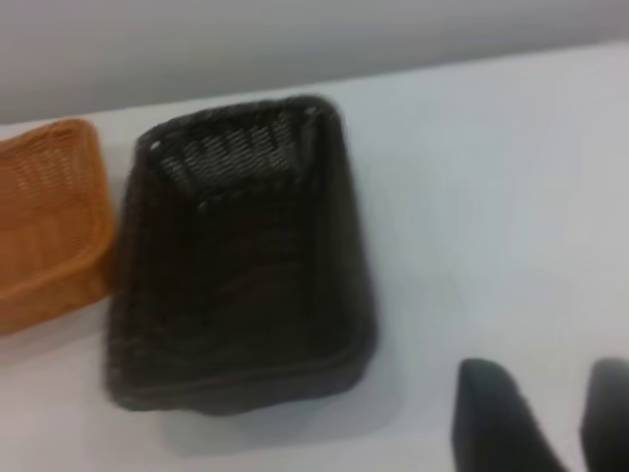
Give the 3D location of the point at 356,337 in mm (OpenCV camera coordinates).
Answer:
(32, 65, 403)

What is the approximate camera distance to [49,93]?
783 millimetres

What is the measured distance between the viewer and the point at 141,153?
0.55 meters

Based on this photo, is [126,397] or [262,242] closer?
[126,397]

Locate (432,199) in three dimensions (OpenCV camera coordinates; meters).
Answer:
(0.121, -0.041, 0.588)

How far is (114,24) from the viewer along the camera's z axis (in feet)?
2.33

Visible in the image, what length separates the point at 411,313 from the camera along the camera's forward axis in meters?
0.52

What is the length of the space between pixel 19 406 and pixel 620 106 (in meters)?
0.65

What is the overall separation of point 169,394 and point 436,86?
469mm

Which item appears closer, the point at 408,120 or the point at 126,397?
the point at 126,397

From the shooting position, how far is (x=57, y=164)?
611 millimetres

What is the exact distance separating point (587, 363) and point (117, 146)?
1.756 feet

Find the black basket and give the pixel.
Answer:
(237, 255)

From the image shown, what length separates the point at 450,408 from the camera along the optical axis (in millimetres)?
459

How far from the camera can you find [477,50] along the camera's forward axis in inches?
29.21

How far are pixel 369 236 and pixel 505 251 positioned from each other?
0.407ft

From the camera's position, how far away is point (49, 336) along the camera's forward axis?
21.78 inches
